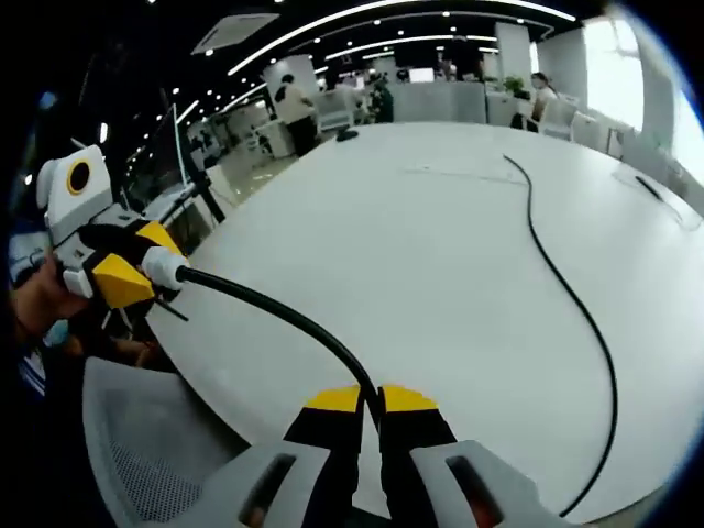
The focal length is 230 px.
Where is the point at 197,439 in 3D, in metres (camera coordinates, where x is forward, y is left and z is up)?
(0.167, 0.193, -0.194)

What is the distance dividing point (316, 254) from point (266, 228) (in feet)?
0.605

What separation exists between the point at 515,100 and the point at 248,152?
4.784 metres

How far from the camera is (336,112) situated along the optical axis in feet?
7.765

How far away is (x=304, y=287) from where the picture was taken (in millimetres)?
318

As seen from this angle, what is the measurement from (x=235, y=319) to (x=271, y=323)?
7.0cm

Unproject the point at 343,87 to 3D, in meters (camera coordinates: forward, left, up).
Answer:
(2.170, 0.225, 2.269)

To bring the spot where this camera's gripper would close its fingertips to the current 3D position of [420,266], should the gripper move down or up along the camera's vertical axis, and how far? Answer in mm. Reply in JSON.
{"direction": "up", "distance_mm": 71}

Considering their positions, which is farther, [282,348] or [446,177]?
[446,177]

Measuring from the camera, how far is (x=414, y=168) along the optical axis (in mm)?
513

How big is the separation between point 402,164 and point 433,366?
1.659 feet

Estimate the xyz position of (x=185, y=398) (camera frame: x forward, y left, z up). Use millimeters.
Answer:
(221, 249, -177)

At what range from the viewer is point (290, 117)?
274.0 cm

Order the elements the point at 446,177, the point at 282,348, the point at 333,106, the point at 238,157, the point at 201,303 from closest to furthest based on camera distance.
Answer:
1. the point at 282,348
2. the point at 201,303
3. the point at 446,177
4. the point at 333,106
5. the point at 238,157

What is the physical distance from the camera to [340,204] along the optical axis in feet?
1.510

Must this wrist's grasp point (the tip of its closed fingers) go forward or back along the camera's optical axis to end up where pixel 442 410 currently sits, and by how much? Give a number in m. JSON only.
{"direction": "forward", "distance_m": 0.047}

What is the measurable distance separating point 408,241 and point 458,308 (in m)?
0.132

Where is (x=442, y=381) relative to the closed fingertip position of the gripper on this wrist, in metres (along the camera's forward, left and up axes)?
(0.067, -0.071, -0.039)

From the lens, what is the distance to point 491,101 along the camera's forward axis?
2.041 meters

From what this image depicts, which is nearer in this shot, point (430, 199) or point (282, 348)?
point (282, 348)

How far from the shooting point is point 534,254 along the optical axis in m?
0.262

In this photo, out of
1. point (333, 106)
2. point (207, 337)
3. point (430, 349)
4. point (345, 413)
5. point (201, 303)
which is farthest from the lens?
point (333, 106)

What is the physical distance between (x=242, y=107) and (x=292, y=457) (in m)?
6.161

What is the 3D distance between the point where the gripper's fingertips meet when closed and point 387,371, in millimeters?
96

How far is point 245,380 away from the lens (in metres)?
0.234

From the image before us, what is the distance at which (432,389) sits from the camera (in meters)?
0.189

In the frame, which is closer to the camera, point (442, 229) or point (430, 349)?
point (430, 349)
